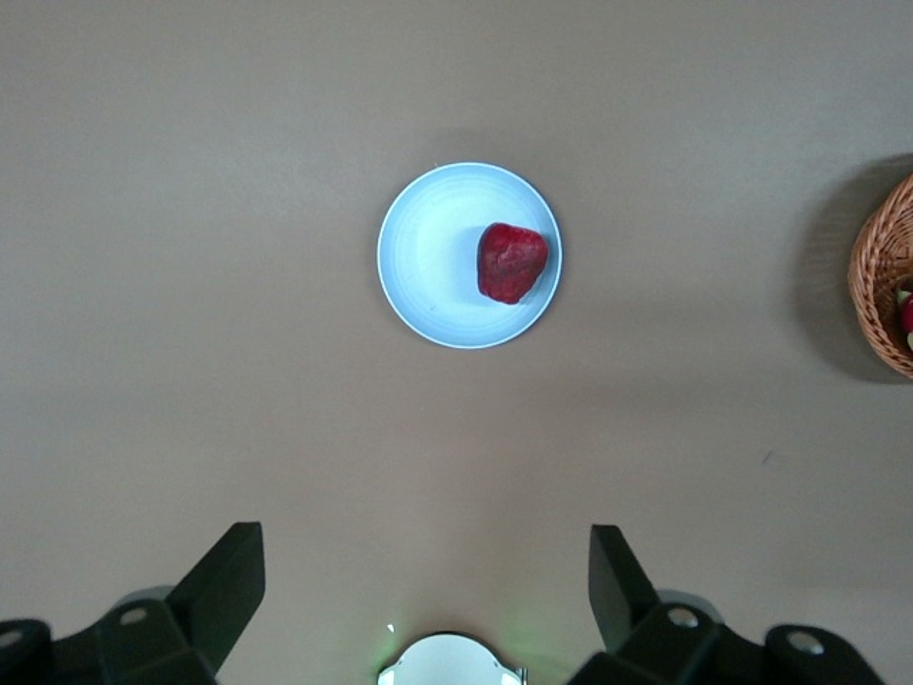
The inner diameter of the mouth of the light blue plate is 18.8 centimeters.
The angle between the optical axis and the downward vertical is 12°.
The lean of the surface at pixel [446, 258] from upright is 90°.
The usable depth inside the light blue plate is 1.9 centimeters.
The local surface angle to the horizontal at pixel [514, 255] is 9°.
